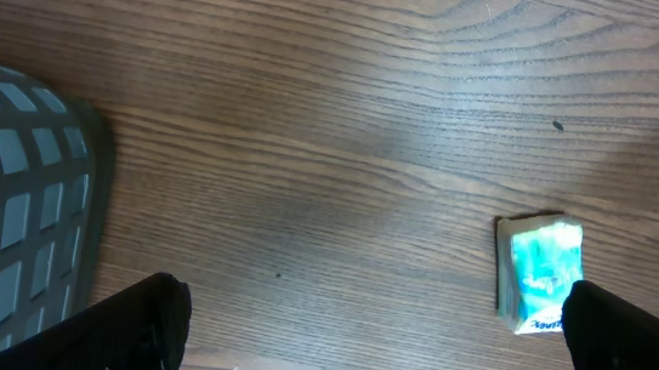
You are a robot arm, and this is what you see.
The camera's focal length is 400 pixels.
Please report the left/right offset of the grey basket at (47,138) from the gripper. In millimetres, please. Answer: Left 154 millimeters.
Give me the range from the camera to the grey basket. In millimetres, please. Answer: 184 millimeters.
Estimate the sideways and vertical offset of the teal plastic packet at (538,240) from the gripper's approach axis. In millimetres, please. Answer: Right 105 millimeters, then down 84 millimeters.
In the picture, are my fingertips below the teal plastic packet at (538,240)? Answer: Yes.
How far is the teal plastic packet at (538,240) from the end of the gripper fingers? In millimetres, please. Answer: 187 millimeters.
